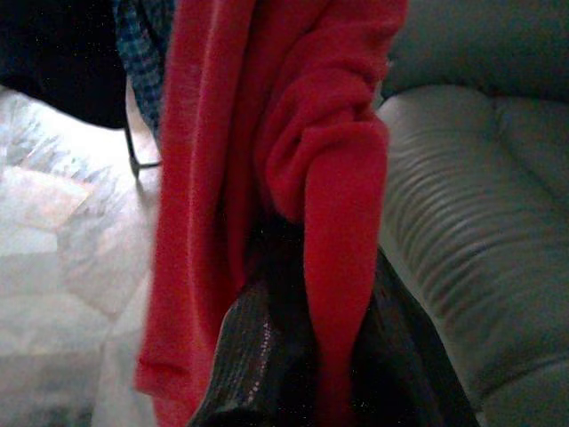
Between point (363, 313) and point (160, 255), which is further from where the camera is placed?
point (160, 255)

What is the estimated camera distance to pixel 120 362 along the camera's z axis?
0.703 metres

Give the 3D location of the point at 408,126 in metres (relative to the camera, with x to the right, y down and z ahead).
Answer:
(0.226, -0.152, 0.643)

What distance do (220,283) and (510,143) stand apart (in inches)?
28.01

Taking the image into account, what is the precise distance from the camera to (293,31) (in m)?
0.073

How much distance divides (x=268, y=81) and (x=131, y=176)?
1084 millimetres

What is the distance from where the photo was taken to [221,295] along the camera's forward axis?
8.8cm

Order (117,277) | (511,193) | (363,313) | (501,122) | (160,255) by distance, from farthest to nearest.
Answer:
(117,277) > (501,122) > (511,193) > (160,255) > (363,313)

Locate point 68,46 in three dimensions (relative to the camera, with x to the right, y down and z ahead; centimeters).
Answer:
(-24.5, -18.9, 41.1)

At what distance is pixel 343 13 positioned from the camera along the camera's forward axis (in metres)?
0.074

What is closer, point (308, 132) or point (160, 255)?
point (308, 132)

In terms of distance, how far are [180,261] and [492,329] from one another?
1.448ft

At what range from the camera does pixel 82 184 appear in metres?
1.027

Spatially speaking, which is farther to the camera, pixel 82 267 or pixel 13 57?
pixel 82 267

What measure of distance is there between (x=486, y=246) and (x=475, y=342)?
0.394 ft

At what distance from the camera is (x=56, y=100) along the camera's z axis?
421 mm

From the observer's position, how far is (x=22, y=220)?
3.051 feet

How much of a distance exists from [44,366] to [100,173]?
22.05 inches

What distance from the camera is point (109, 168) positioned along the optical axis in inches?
42.55

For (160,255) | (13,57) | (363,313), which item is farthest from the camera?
(13,57)

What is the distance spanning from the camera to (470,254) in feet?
1.542

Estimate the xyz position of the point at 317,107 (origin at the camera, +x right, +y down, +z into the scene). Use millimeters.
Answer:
(6, -19, 66)

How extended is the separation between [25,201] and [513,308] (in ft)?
3.697
